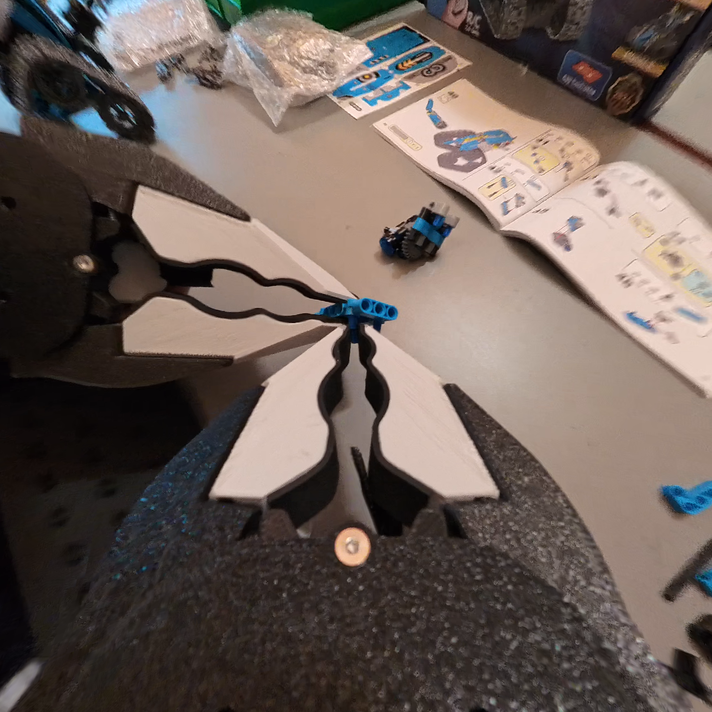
Question: what's the real distance the spot at (x=596, y=220) to the spot at (x=443, y=303)
Reply in plain English.
Answer: From the spot at (x=596, y=220) to the spot at (x=443, y=303) it is 14.2 cm.

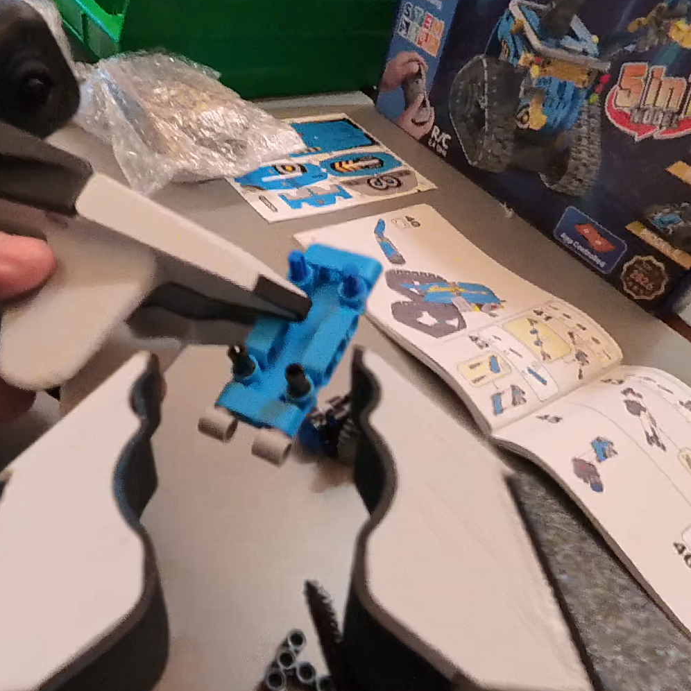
Question: what's the real distance the spot at (x=268, y=7) to the spot at (x=480, y=490)
Reply in plain English.
Answer: From the spot at (x=268, y=7) to the spot at (x=480, y=490) it is 48.3 cm.

